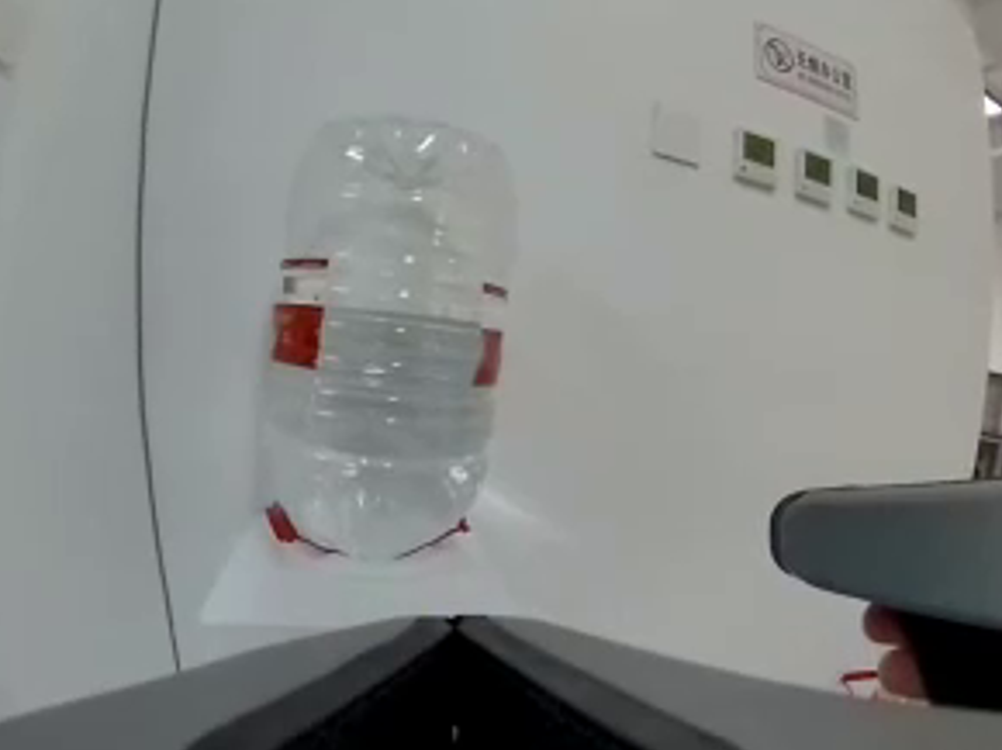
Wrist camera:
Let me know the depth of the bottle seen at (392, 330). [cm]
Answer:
~46.5 centimeters
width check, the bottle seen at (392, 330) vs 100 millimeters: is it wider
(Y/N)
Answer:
Y
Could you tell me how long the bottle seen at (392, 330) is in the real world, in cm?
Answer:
~44.6 centimeters
